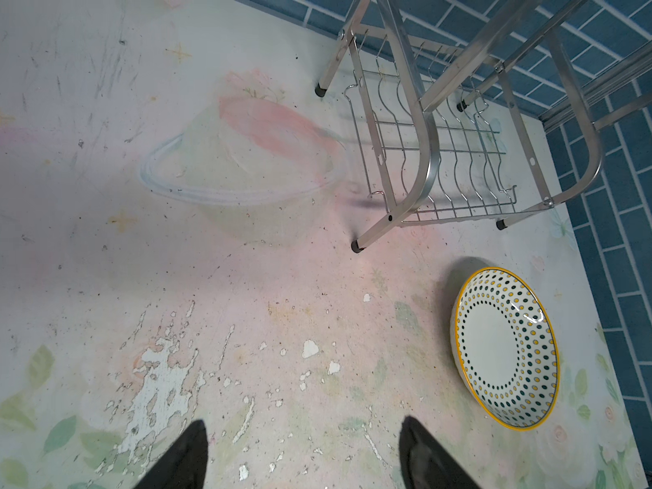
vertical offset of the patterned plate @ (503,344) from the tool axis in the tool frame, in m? You'd move 0.201 m down.
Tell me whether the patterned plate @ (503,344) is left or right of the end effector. From what I can see, right.
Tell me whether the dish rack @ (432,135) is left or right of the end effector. Pretty sure it's right.
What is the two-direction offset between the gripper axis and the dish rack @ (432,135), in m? It's 0.112 m right and 0.073 m up in the gripper's frame.
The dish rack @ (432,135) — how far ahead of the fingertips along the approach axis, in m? 0.200 m along the approach axis.
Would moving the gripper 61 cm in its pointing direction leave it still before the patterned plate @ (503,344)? No
